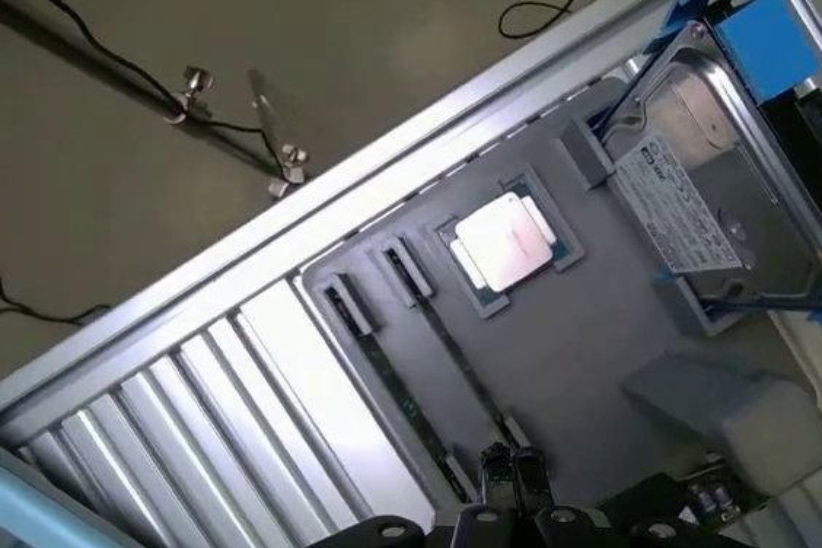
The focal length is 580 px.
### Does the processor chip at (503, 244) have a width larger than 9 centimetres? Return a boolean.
false

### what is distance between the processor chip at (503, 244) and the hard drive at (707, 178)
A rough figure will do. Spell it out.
twelve centimetres

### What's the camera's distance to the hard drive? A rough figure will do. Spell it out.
twenty centimetres

